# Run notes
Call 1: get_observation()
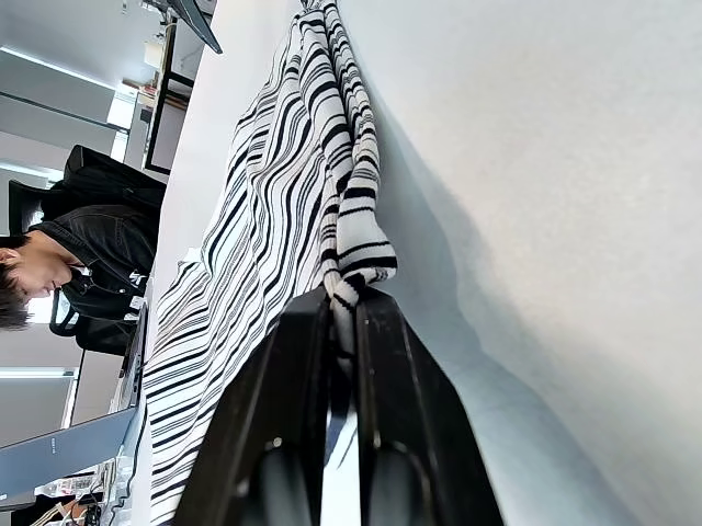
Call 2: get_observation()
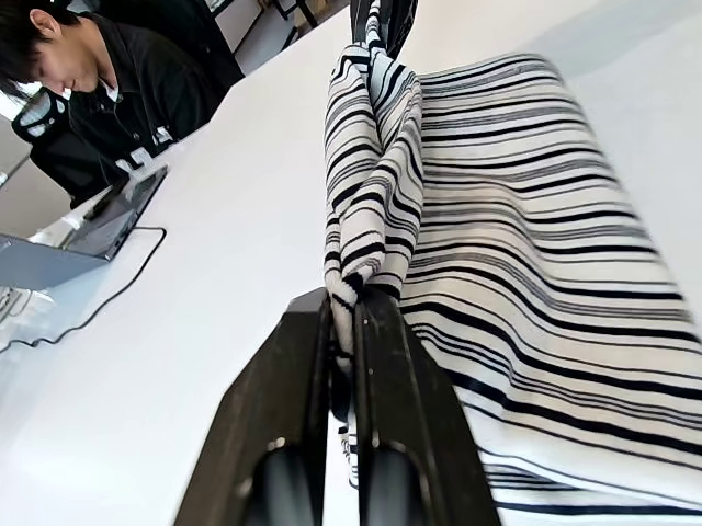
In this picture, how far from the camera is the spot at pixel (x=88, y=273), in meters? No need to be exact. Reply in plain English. From the viewpoint of this photo, the spot at pixel (x=88, y=273) is 0.59 m away.
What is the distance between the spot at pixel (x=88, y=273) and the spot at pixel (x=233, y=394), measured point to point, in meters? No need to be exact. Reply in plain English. The direct distance between the spot at pixel (x=88, y=273) and the spot at pixel (x=233, y=394) works out to 0.69 m.
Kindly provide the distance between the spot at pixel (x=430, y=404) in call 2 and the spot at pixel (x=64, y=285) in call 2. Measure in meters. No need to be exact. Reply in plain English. The distance separating the spot at pixel (x=430, y=404) in call 2 and the spot at pixel (x=64, y=285) in call 2 is roughly 0.80 m.
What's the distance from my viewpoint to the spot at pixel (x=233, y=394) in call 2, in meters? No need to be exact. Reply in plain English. The spot at pixel (x=233, y=394) in call 2 lies at roughly 0.06 m from the camera.
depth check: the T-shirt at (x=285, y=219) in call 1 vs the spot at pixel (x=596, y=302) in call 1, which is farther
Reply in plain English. From the camera's viewpoint, the farther of the T-shirt at (x=285, y=219) in call 1 and the spot at pixel (x=596, y=302) in call 1 is the T-shirt at (x=285, y=219) in call 1.
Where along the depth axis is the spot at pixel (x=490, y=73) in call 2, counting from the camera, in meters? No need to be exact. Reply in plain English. From the look of it, the spot at pixel (x=490, y=73) in call 2 is 0.26 m from the camera.
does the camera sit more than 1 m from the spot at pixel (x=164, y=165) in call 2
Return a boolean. False
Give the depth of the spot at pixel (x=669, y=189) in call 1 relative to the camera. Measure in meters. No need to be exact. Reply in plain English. The picture puts the spot at pixel (x=669, y=189) in call 1 at a depth of 0.06 m.
